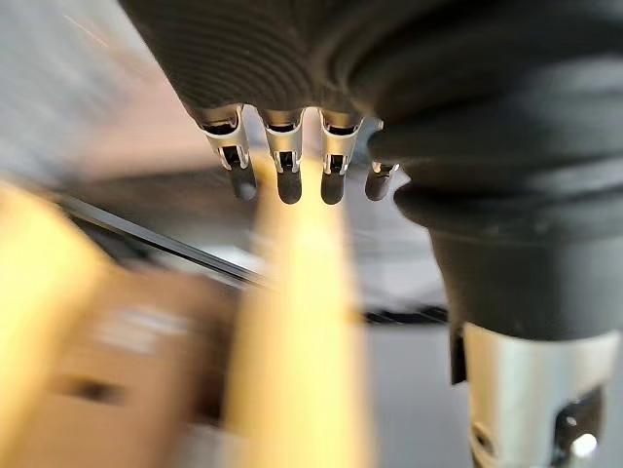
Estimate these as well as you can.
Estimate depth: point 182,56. 6.7 cm
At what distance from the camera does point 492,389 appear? 5.8 cm
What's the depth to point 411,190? 6.8 cm
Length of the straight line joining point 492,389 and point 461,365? 0.9 cm
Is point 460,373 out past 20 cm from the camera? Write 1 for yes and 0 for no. 0
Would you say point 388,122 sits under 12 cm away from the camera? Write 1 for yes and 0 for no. 1
